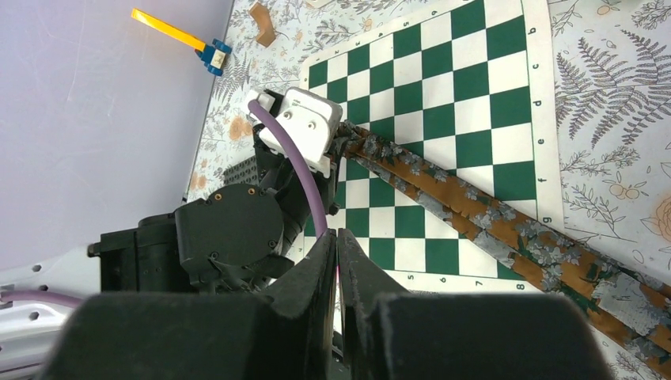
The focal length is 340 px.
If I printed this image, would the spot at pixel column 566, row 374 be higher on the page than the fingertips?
No.

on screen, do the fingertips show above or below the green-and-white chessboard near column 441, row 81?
In the picture, the fingertips are below the green-and-white chessboard near column 441, row 81.

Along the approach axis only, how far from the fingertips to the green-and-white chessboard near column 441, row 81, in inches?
I'd say 10.4 inches.

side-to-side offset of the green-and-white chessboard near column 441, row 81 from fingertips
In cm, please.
11.6 centimetres to the right or so.

